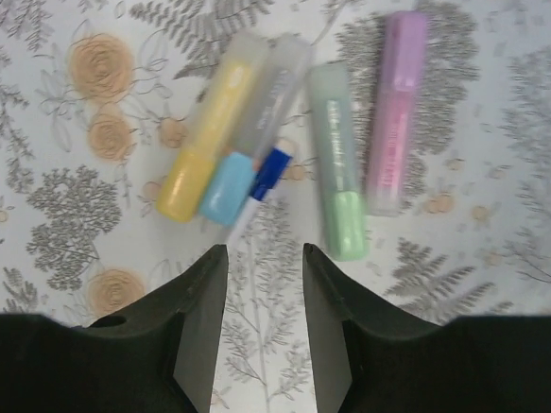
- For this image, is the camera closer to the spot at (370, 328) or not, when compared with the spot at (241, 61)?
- Yes
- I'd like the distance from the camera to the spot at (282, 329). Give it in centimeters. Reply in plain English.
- I'd say 25.2 centimeters.
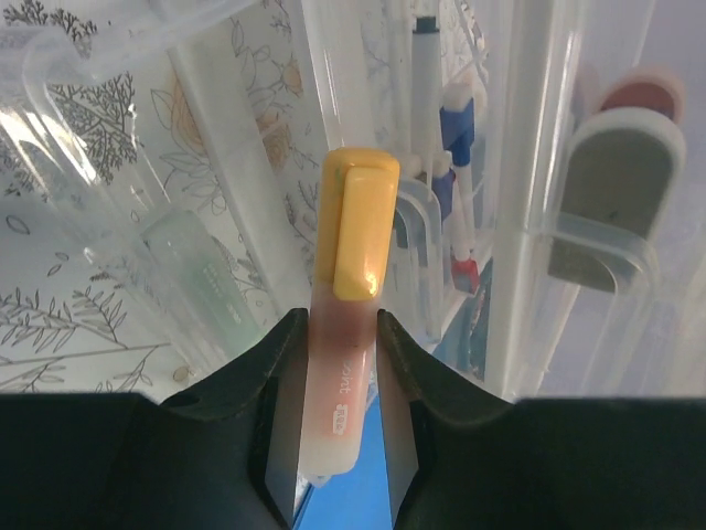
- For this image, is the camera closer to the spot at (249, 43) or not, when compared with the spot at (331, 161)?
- No
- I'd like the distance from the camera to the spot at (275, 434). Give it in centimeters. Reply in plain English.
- I'd say 7.6 centimeters.
